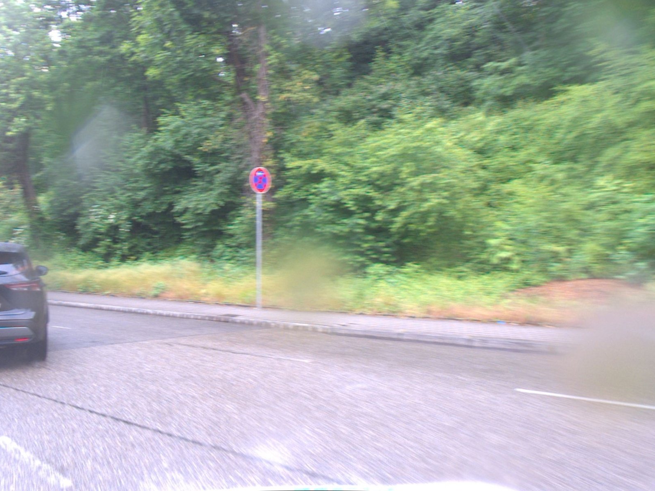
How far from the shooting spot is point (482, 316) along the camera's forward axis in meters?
12.5

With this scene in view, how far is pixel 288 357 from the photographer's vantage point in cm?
927

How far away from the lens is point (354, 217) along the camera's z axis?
1781cm

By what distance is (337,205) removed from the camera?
17.6 meters

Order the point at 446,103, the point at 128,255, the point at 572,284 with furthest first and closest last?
the point at 446,103, the point at 128,255, the point at 572,284

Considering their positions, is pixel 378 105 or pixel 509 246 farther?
pixel 378 105

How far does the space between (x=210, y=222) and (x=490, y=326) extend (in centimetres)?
1314

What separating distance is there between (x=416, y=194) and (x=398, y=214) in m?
1.52

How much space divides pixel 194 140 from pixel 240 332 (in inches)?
481

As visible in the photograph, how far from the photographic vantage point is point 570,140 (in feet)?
59.2

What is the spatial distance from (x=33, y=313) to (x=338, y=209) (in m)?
10.5

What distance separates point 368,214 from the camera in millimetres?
17155

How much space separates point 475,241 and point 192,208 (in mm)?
9375

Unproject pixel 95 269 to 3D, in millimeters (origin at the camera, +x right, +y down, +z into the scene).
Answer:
(-9069, 894, 25628)

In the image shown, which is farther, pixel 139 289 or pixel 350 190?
pixel 139 289

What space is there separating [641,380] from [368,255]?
10.3 meters

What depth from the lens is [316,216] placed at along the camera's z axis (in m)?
17.6

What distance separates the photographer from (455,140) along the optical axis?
65.4ft

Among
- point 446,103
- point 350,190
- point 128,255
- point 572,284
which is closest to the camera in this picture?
point 572,284

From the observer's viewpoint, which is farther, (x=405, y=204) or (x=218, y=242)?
(x=218, y=242)

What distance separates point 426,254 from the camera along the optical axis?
1894 cm

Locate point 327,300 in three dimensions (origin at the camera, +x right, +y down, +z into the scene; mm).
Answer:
(-7, 1215, 15186)

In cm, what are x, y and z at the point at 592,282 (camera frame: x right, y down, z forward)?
(551, 73, 1390)
